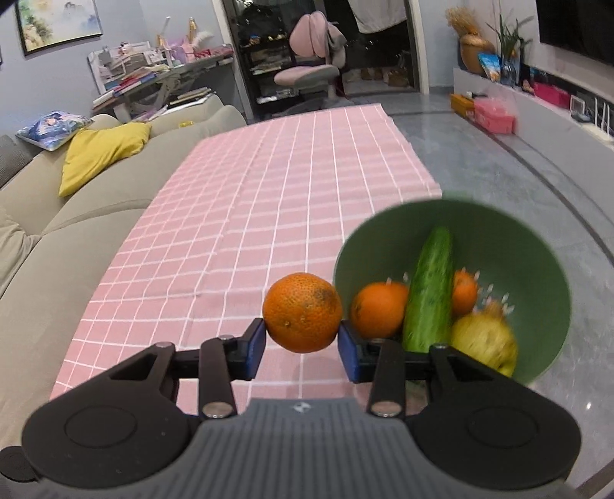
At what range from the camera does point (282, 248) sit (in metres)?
0.371

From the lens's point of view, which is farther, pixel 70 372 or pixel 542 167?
pixel 542 167

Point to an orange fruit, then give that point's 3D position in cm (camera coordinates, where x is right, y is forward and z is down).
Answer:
[377, 309], at (5.3, 19.8, 3.6)

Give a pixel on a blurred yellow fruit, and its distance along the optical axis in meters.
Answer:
(486, 342), 0.158 meters

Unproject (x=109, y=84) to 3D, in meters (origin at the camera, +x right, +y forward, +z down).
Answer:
(-1.327, 1.355, -1.192)

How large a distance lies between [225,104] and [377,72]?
212.2 centimetres

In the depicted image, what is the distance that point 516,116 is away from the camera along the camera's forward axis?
1.306 m

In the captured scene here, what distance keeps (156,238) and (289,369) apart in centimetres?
35.9

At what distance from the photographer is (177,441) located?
44 millimetres

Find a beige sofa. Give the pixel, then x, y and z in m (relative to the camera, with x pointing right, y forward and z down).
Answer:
[76, 238], at (-0.585, 0.571, -0.051)

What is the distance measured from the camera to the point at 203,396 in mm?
61

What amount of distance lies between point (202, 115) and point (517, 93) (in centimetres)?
187.7

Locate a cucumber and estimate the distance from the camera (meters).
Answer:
(429,287), 0.196 meters

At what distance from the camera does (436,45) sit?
1929 millimetres

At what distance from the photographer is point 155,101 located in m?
1.467

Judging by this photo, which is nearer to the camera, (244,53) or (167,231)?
(167,231)

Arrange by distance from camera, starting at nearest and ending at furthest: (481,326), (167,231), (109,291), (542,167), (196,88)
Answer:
(481,326) < (109,291) < (167,231) < (542,167) < (196,88)

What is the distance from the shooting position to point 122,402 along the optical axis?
51mm

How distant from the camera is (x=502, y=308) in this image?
0.754ft

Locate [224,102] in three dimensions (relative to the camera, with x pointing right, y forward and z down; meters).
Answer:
(-0.735, 2.330, -1.457)

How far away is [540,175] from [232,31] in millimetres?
2589
